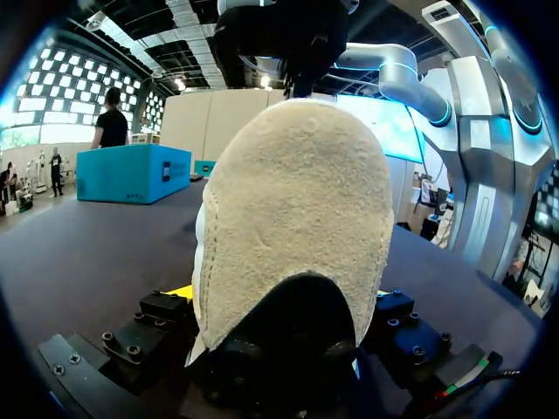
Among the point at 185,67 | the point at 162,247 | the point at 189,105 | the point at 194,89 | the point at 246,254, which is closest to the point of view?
the point at 246,254

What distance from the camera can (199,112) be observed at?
2.068 m

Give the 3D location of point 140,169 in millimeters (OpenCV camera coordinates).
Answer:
(-313, -99, 325)

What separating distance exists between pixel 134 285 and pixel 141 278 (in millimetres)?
12

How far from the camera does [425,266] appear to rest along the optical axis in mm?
206

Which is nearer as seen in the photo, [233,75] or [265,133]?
[265,133]

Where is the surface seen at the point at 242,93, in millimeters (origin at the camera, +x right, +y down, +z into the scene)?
(-464, -1548, 1999)

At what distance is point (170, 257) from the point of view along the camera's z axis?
17.4 centimetres

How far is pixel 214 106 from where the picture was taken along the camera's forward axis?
80.62 inches

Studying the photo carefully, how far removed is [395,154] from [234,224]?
2028 mm

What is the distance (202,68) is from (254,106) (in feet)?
11.948

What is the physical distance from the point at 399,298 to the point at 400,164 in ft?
9.653

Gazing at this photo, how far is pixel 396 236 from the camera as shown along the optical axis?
0.335 meters

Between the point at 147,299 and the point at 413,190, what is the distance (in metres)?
3.328

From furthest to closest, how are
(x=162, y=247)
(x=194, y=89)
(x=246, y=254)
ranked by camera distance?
(x=194, y=89) → (x=162, y=247) → (x=246, y=254)

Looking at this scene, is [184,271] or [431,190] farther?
[431,190]

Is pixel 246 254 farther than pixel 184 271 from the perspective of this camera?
No

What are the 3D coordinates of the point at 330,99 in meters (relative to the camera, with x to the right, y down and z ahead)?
(0.635, -1.381, 1.878)

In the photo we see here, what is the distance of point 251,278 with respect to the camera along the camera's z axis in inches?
2.09

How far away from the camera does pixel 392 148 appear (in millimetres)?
1561

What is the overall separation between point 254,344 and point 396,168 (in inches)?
117.01

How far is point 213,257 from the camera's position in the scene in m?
0.055

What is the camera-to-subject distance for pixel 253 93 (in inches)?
78.51
